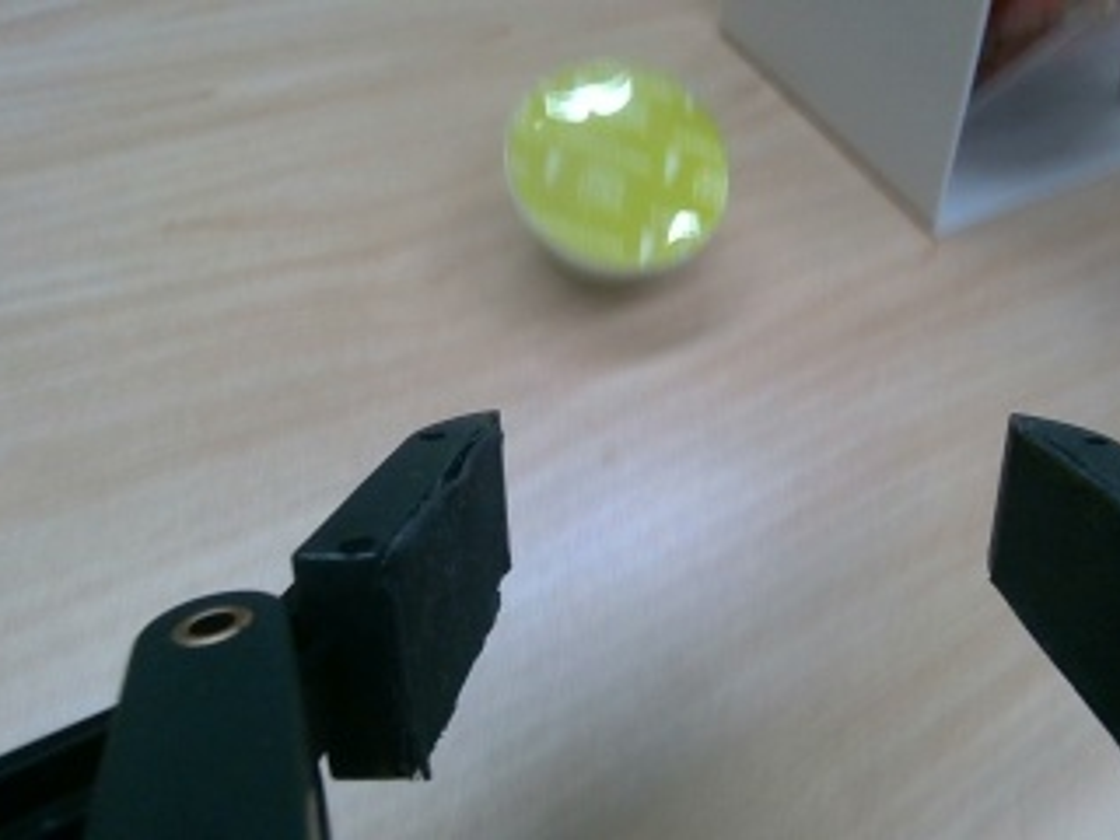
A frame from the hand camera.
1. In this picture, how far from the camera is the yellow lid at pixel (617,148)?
about 18.0 cm
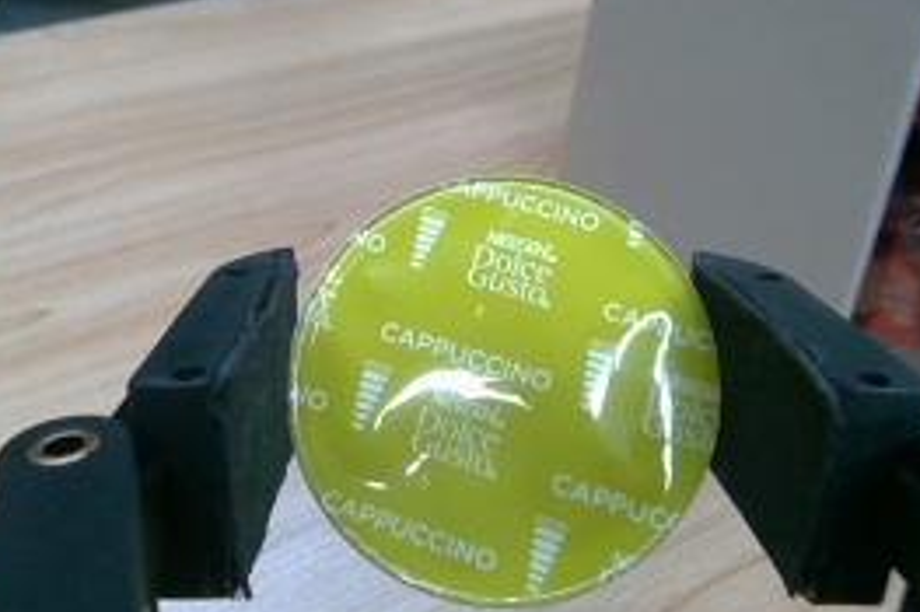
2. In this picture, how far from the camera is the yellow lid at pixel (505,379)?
about 8.6 cm
